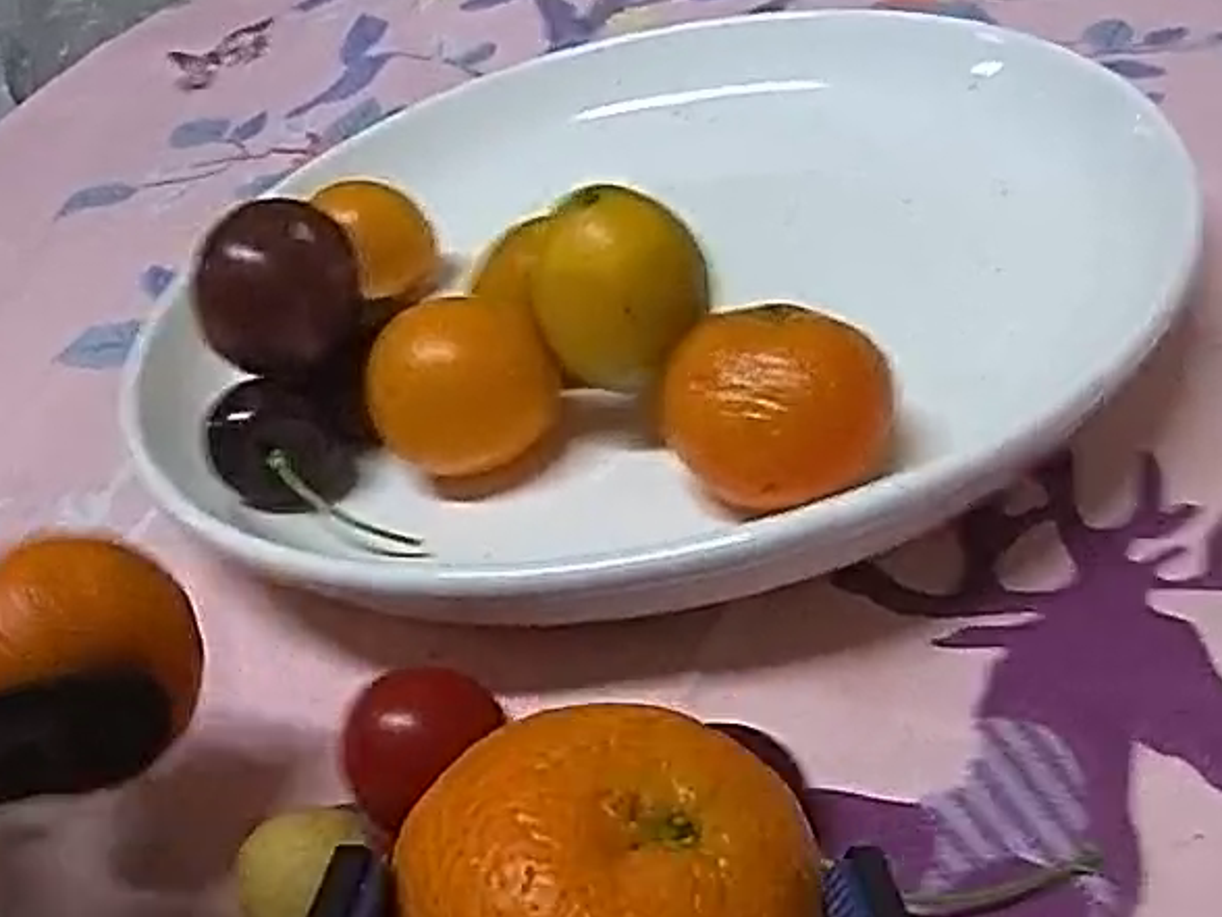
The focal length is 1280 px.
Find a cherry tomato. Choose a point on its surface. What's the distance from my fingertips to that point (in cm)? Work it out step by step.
Where the fingertips would meet: pixel (624, 911), depth ≈ 12.9 cm
Cherry tomato: pixel (424, 714), depth ≈ 20.1 cm
Forward = object depth − fingertip depth = 20.1 − 12.9 = 7.2 cm
Right of the fingertips ≈ -3.1 cm
Down from the fingertips ≈ -1.2 cm
Total distance = √(forward² + right² + down²) = √(7.2² + (-3.1)² + (-1.2)²) = 7.9 cm
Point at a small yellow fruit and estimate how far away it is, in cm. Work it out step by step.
Pixel: (622, 271)
Edges: (556, 354), (670, 210)
Apparent size = √((670 − 556)² + (354 − 210)²) = 184 px
Physical size ≈ 3.6 cm
Distance from the camera = focal length × physical size ÷ apparent size = 1280 × 3.6 ÷ 184 = 25.0 cm
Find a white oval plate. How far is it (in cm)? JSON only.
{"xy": [979, 196], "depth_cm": 31.0}
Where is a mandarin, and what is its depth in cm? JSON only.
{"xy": [609, 891], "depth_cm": 11.1}
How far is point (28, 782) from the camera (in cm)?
16.8
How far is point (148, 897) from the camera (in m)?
0.219
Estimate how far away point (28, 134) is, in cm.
58.4
